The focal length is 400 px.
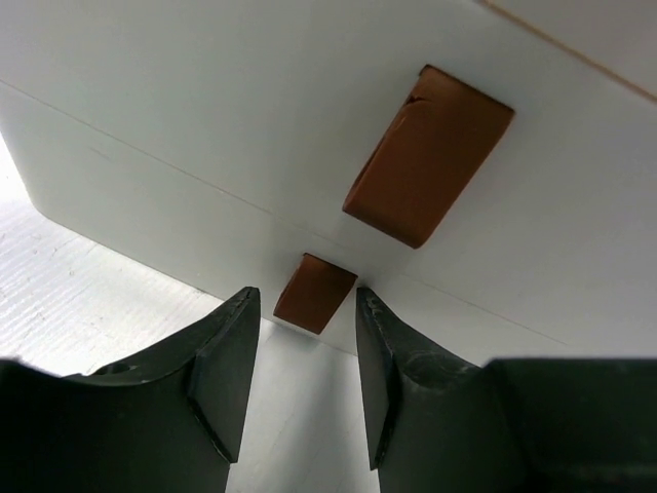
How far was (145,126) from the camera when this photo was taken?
11.1cm

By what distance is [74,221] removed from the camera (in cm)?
16.3

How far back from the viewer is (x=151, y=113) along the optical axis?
106 mm

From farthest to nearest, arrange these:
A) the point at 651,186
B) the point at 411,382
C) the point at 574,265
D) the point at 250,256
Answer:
the point at 250,256 > the point at 574,265 > the point at 651,186 > the point at 411,382

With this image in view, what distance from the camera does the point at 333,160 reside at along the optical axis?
0.330 feet

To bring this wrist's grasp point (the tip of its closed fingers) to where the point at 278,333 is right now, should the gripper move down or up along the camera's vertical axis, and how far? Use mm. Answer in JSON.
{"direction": "down", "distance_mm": 21}

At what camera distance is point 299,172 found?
107 mm

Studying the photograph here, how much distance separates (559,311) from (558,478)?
0.12 meters

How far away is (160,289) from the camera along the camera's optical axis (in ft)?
0.58

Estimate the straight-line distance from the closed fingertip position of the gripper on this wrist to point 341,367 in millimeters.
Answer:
55

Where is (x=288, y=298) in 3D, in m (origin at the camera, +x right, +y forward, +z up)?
(-0.011, 0.146, -0.017)

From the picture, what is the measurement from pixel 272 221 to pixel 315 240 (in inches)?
0.58

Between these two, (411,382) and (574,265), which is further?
(574,265)

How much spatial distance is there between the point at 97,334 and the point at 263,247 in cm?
8.0

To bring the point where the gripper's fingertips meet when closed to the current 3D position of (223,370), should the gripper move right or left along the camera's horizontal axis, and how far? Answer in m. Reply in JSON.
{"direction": "left", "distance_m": 0.018}

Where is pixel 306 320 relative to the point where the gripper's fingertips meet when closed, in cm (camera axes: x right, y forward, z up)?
(0.0, 0.2, -1.0)

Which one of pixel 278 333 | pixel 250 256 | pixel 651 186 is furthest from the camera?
pixel 278 333

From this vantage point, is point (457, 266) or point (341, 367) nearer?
point (457, 266)

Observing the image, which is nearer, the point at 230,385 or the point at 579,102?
the point at 579,102

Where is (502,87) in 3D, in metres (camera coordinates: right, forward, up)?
(0.034, 0.075, 0.031)

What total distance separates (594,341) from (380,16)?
129 millimetres

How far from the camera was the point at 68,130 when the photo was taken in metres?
0.12

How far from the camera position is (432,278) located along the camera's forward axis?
13.0cm

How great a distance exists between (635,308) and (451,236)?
6.3 centimetres

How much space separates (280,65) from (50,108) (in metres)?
0.08

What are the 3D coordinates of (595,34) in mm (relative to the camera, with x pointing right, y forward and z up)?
(45, 65, 35)

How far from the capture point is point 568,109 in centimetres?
7.5
